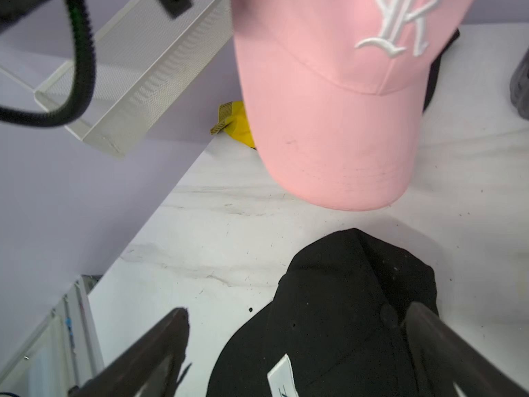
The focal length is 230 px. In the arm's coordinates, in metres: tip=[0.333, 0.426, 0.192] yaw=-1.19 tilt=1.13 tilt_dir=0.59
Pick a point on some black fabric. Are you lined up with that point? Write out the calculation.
Black fabric: at (327, 322)
Going straight down, the gripper lands at: (349, 339)
Offset right in the image ≈ -0.014 m
Offset up in the image ≈ 0.010 m
Image right, in the arm's axes = (cos(yaw), sin(yaw)) = (cos(-1.19), sin(-1.19)) = (0.372, -0.928)
Image up, in the arm's axes = (-sin(yaw), cos(yaw)) = (0.928, 0.372)
Move = offset right × image right + offset up × image up = -0.014 × (0.372, -0.928) + 0.010 × (0.928, 0.372) = (0.004, 0.017) m
Target = tip + move = (0.333, 0.426) + (0.004, 0.017) = (0.337, 0.443) m
Distance to move = √(0.004² + 0.017²) = 0.017 m
Lined up (within 0.02 m)? 0.017 < 0.02, so yes
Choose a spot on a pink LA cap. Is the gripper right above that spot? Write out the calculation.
Pink LA cap: at (336, 49)
Going straight down, the gripper lands at: (349, 339)
Offset right in the image ≈ 0.038 m (measured in the arm's xy plane; from this camera angle, the point appears left of the landing spot)
Offset up in the image ≈ 0.092 m
Image right, in the arm's axes = (cos(yaw), sin(yaw)) = (cos(-1.19), sin(-1.19)) = (0.372, -0.928)
Image up, in the arm's axes = (-sin(yaw), cos(yaw)) = (0.928, 0.372)
Move = offset right × image right + offset up × image up = 0.038 × (0.372, -0.928) + 0.092 × (0.928, 0.372) = (0.100, -0.001) m
Target = tip + move = (0.333, 0.426) + (0.100, -0.001) = (0.433, 0.425) m
Distance to move = √(0.100² + (-0.001)²) = 0.100 m
Lined up (within 0.02 m)? 0.100 ≥ 0.02, so no
